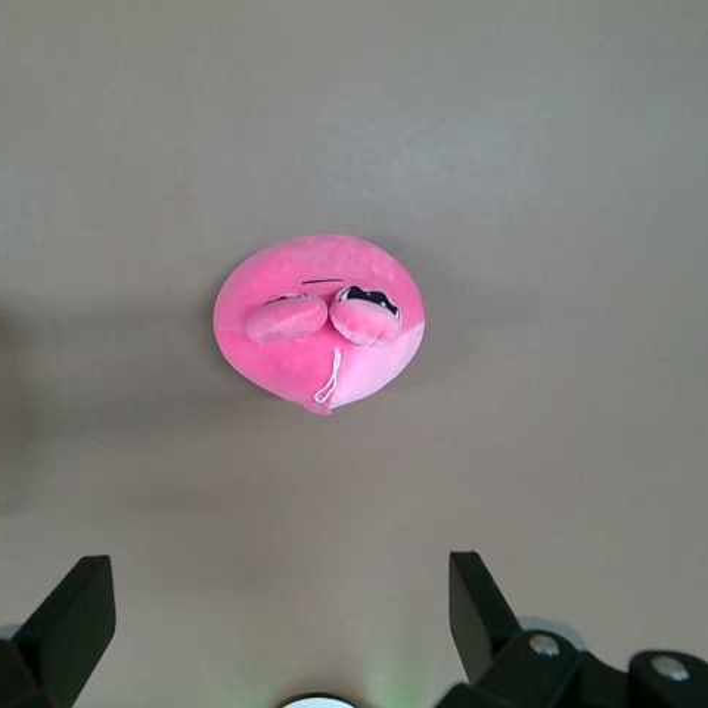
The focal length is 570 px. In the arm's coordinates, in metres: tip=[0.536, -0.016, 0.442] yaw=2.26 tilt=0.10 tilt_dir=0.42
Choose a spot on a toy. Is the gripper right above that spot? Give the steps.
Toy: pixel (319, 323)
Going straight down, the gripper lands at: (311, 354)
Error right in the image: about 0.007 m
Error up in the image: about 0.027 m
Image right, in the arm's axes = (cos(yaw), sin(yaw)) = (cos(2.26), sin(2.26)) = (-0.636, 0.772)
Image up, in the arm's axes = (-sin(yaw), cos(yaw)) = (-0.772, -0.636)
Move = error right * image right + error up * image up = 0.007 * (-0.636, 0.772) + 0.027 * (-0.772, -0.636) = (-0.025, -0.012) m
Target = tip + move = (0.536, -0.016) + (-0.025, -0.012) = (0.511, -0.028) m
Distance to move = sqrt((-0.025)^2 + (-0.012)^2) = 0.028 m
Lined up (within 0.02 m)? 0.028 >= 0.02, so no
